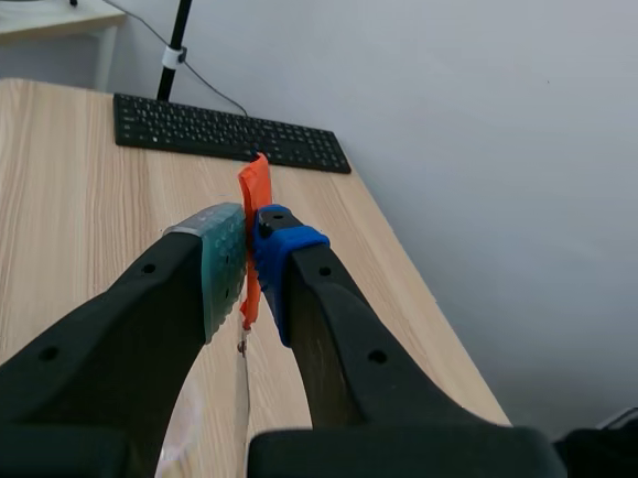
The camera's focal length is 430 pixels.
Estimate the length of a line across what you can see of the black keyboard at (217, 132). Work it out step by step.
Real span ≈ 40.6 cm
Edge pixels: (115, 118), (342, 151)
Span in the image = √((342 - 115)² + (151 - 118)²) = 229 px
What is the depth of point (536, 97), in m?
0.71
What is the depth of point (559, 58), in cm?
67.2
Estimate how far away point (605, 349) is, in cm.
87.2
